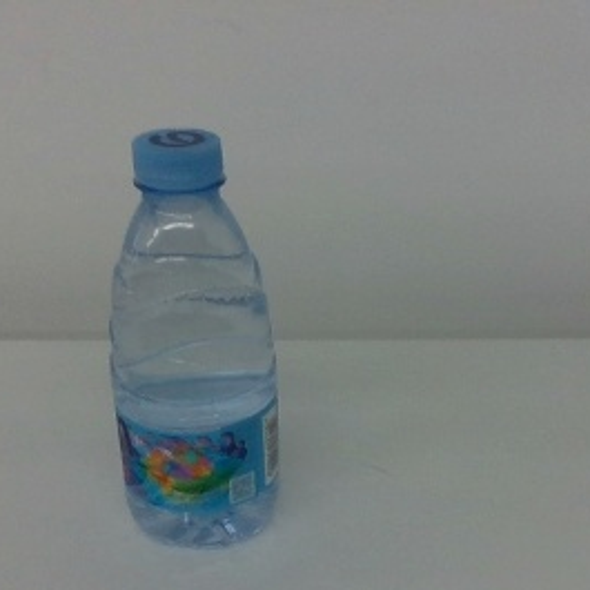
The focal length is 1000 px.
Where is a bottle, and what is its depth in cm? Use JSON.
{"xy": [190, 326], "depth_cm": 36.2}
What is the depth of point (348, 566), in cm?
41.8
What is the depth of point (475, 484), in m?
0.473
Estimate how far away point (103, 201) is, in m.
0.605
